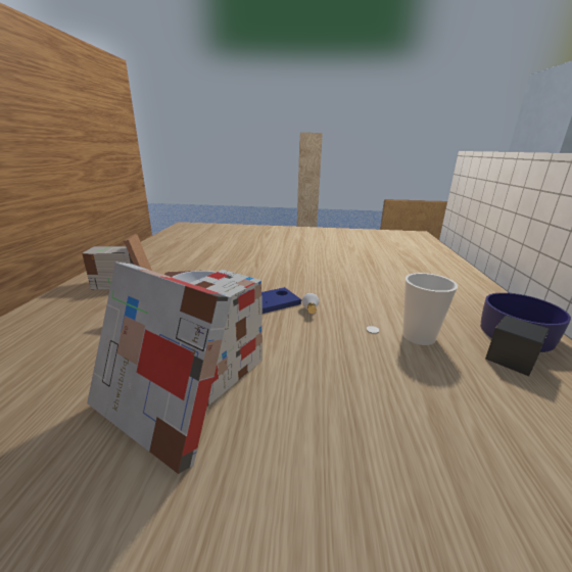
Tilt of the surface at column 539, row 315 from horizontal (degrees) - 86 deg
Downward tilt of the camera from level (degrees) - 24 deg
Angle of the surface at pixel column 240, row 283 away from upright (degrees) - 89 deg
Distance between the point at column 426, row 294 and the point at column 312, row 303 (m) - 0.17 meters
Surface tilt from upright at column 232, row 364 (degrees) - 0 deg
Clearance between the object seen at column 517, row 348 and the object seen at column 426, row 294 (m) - 0.06 meters
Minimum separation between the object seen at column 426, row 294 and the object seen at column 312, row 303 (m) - 0.13 meters
